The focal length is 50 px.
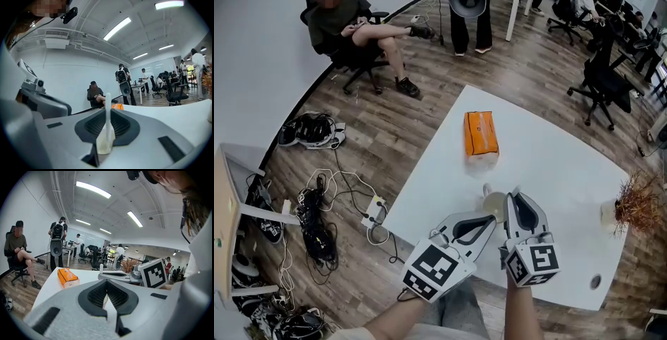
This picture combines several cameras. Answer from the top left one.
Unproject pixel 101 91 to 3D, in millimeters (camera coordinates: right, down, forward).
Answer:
(-258, 263, 1782)

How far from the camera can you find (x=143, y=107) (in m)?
0.390

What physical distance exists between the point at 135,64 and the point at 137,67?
0.400 meters

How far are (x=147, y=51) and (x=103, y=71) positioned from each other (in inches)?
173.07

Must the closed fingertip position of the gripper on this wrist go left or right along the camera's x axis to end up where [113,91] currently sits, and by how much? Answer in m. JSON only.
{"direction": "right", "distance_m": 0.362}

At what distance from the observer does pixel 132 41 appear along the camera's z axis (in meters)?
2.564

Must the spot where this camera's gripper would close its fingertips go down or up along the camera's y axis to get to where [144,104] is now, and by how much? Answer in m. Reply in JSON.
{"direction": "down", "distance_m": 0.762}

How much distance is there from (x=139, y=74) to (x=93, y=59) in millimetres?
4153

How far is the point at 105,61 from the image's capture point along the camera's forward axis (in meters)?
3.130

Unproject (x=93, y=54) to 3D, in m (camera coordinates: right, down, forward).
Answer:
(-0.867, -1.694, 2.567)

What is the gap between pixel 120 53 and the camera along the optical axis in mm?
3705

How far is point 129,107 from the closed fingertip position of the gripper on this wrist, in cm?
45.8

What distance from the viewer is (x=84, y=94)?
6.658 ft

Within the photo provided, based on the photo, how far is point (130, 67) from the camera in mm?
4877

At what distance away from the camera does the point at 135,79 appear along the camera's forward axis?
459.0 cm

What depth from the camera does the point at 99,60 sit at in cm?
281.5

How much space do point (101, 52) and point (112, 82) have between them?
190.3 centimetres

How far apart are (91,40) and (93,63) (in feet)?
4.379

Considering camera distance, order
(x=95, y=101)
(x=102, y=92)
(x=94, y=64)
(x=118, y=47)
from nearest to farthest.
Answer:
1. (x=95, y=101)
2. (x=102, y=92)
3. (x=94, y=64)
4. (x=118, y=47)

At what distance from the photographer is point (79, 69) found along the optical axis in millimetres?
2008

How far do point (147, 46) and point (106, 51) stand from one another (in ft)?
10.333

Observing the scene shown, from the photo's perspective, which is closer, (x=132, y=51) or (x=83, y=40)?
(x=83, y=40)

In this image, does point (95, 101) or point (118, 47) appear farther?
point (118, 47)

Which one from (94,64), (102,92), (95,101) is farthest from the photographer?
(94,64)

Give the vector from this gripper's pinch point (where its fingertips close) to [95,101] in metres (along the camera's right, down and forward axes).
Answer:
(-0.395, 0.482, 1.314)

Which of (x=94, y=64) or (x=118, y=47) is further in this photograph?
(x=118, y=47)

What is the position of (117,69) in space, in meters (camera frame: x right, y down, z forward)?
(0.755, -1.174, 3.901)
